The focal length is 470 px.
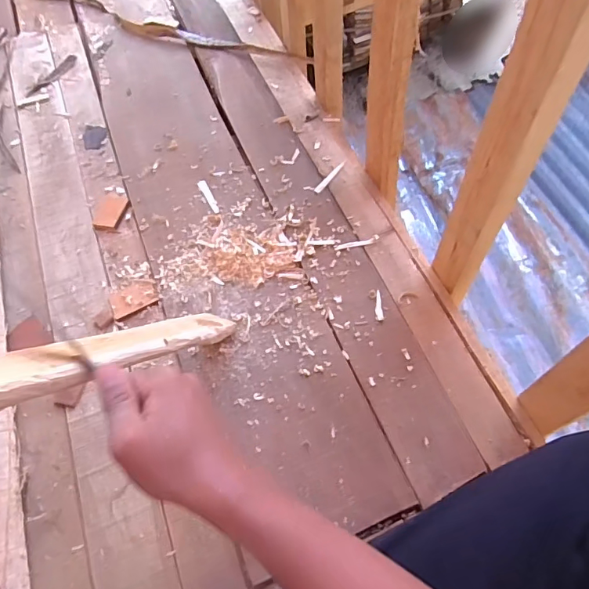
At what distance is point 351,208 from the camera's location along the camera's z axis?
712 millimetres

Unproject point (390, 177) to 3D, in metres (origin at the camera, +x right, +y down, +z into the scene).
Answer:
(0.148, -0.181, 0.734)

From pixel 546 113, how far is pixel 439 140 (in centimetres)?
96.0

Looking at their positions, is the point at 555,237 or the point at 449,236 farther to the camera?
the point at 555,237

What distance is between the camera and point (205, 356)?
2.011 ft

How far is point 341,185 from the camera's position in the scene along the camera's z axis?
73.6 cm

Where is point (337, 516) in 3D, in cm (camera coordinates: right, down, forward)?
(4.7, 24.2, 51.8)

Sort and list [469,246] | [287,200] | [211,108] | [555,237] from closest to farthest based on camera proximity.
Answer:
[469,246], [287,200], [211,108], [555,237]

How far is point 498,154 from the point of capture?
45.2 centimetres

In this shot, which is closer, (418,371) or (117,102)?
(418,371)

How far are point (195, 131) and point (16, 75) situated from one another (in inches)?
16.71

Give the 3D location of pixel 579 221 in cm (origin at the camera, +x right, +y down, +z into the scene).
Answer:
(75.1, -19.3, 125.2)

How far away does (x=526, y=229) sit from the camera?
1.183m

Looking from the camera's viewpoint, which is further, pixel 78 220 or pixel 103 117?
pixel 103 117

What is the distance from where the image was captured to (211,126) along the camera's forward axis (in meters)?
0.821

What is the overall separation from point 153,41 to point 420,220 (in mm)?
728

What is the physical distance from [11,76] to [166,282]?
24.18 inches

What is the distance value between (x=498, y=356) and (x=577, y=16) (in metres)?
0.882

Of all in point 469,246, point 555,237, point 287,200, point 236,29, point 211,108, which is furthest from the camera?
point 555,237

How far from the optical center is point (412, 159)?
1.285 meters

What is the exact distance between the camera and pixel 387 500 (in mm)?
521

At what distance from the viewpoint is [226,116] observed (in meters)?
0.832

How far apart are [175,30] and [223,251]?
22.71 inches
